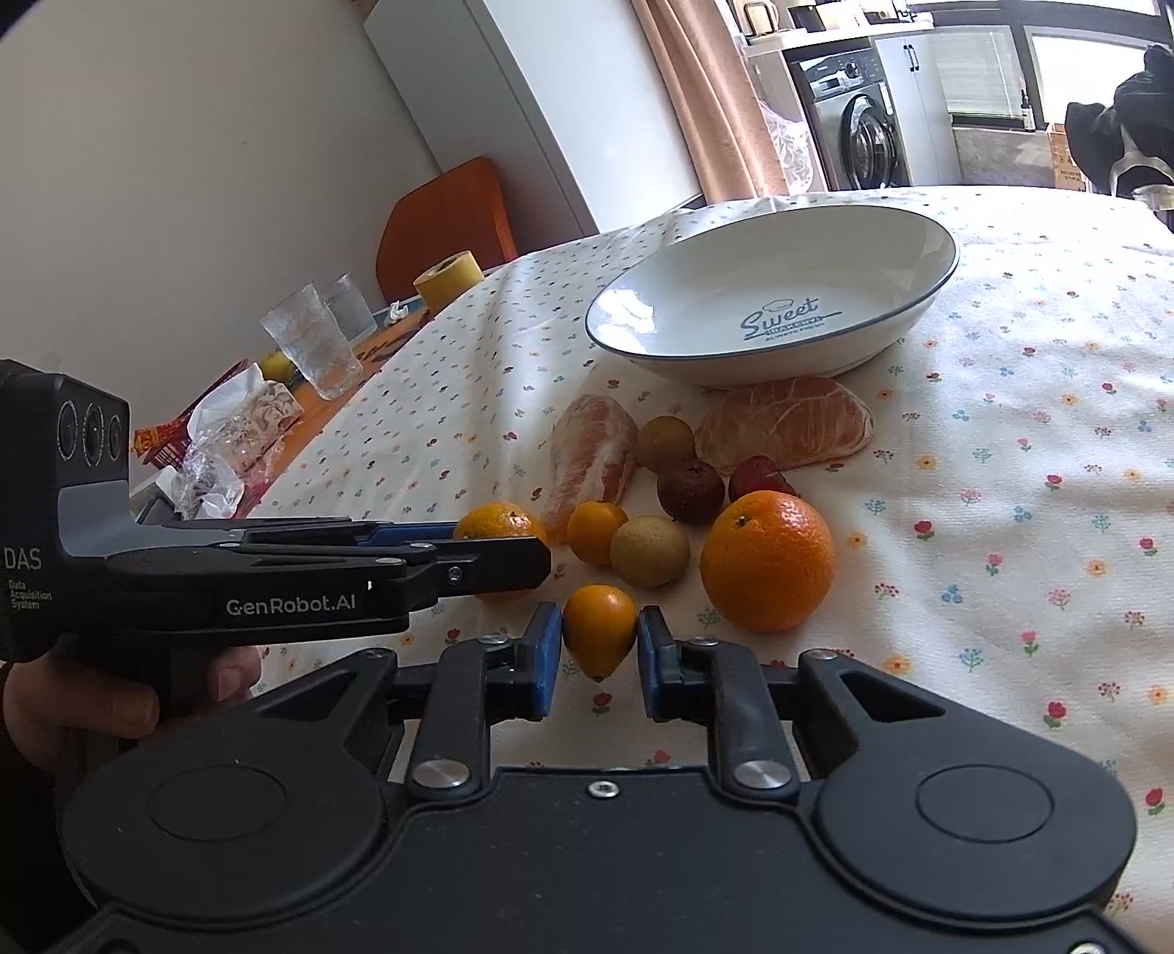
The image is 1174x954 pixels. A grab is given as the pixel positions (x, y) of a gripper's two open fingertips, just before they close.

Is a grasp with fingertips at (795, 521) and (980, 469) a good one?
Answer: No

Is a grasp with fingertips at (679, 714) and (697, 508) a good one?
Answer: No

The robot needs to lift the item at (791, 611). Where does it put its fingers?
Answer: [[681, 608], [867, 553]]

